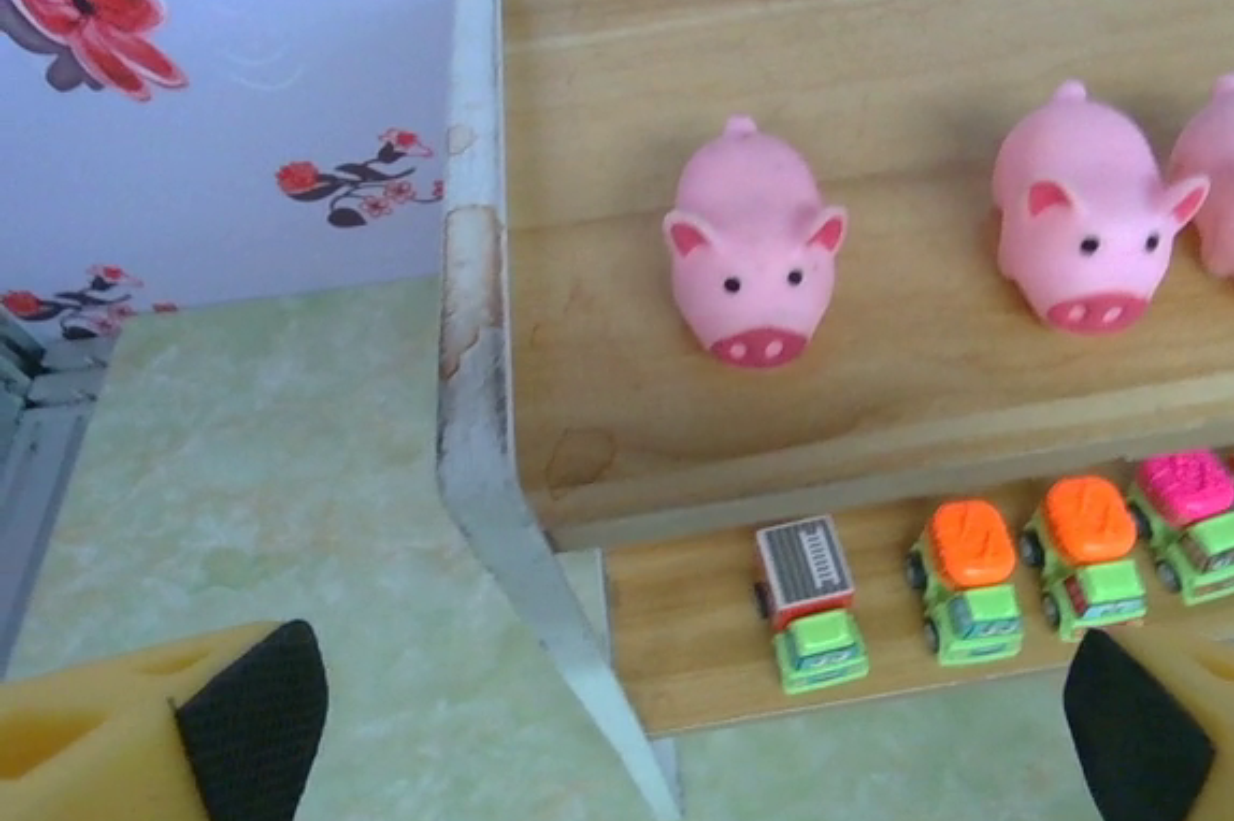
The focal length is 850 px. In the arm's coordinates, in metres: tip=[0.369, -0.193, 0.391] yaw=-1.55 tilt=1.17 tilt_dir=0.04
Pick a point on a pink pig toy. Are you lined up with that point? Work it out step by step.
Pink pig toy: at (753, 233)
Where the gripper would land if lowered vertically: (705, 713)
Error right in the image ≈ 0.009 m
Error up in the image ≈ 0.073 m
Image right, in the arm's axes = (cos(yaw), sin(yaw)) = (cos(-1.55), sin(-1.55)) = (0.021, -1.000)
Image up, in the arm's axes = (-sin(yaw), cos(yaw)) = (1.000, 0.021)
Move = error right * image right + error up * image up = 0.009 * (0.021, -1.000) + 0.073 * (1.000, 0.021) = (0.073, -0.007) m
New position = tip + move = (0.369, -0.193) + (0.073, -0.007) = (0.442, -0.200) m
Length of the move = sqrt(0.073^2 + (-0.007)^2) = 0.073 m
Lined up (within 0.02 m)? 0.073 >= 0.02, so no
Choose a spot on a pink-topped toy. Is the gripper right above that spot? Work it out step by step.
Pink-topped toy: at (1192, 488)
Where the gripper would land if lowered vertically: (705, 713)
Error right in the image ≈ 0.167 m
Error up in the image ≈ 0.110 m
Image right, in the arm's axes = (cos(yaw), sin(yaw)) = (cos(-1.55), sin(-1.55)) = (0.021, -1.000)
Image up, in the arm's axes = (-sin(yaw), cos(yaw)) = (1.000, 0.021)
Move = error right * image right + error up * image up = 0.167 * (0.021, -1.000) + 0.110 * (1.000, 0.021) = (0.114, -0.165) m
New position = tip + move = (0.369, -0.193) + (0.114, -0.165) = (0.483, -0.358) m
Length of the move = sqrt(0.114^2 + (-0.165)^2) = 0.201 m
Lined up (within 0.02 m)? 0.201 >= 0.02, so no
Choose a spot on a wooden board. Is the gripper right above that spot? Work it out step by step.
Wooden board: at (891, 29)
Where the gripper would land if lowered vertically: (705, 713)
Error right in the image ≈ 0.049 m
Error up in the image ≈ 0.172 m
Image right, in the arm's axes = (cos(yaw), sin(yaw)) = (cos(-1.55), sin(-1.55)) = (0.021, -1.000)
Image up, in the arm's axes = (-sin(yaw), cos(yaw)) = (1.000, 0.021)
Move = error right * image right + error up * image up = 0.049 * (0.021, -1.000) + 0.172 * (1.000, 0.021) = (0.173, -0.045) m
New position = tip + move = (0.369, -0.193) + (0.173, -0.045) = (0.542, -0.238) m
Length of the move = sqrt(0.173^2 + (-0.045)^2) = 0.179 m
Lined up (within 0.02 m)? 0.179 >= 0.02, so no
